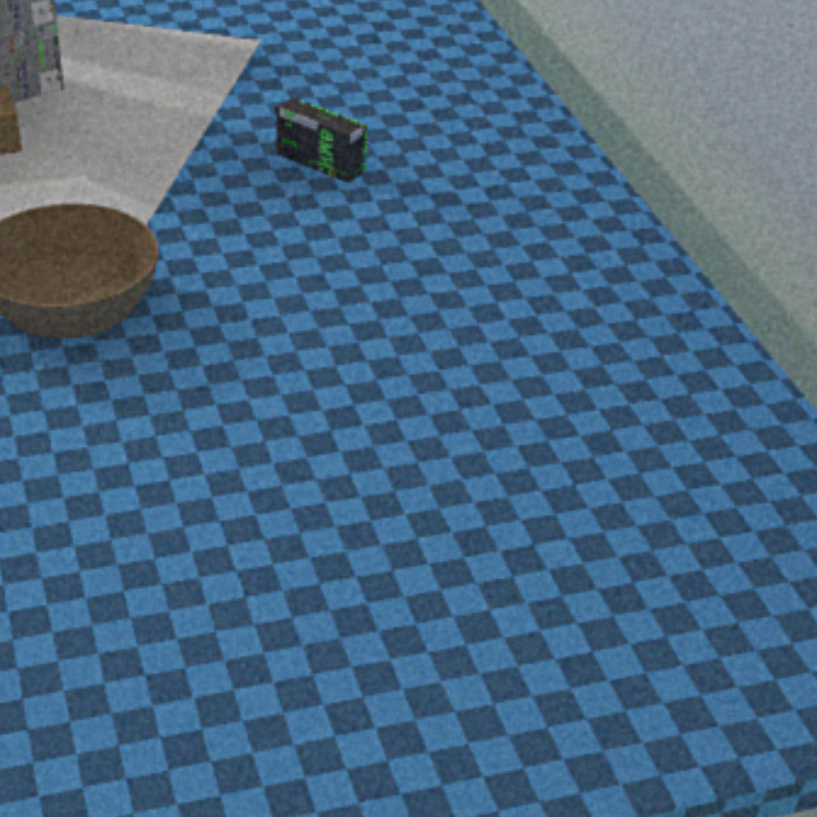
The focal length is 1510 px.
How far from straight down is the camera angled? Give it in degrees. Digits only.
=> 52
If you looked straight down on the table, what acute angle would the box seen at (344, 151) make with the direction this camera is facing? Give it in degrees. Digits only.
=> 58
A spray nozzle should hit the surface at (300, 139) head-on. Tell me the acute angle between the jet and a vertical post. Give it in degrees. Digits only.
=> 90
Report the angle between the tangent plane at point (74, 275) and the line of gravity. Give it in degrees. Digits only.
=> 90
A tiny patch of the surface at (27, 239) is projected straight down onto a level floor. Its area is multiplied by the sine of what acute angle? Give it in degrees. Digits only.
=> 25
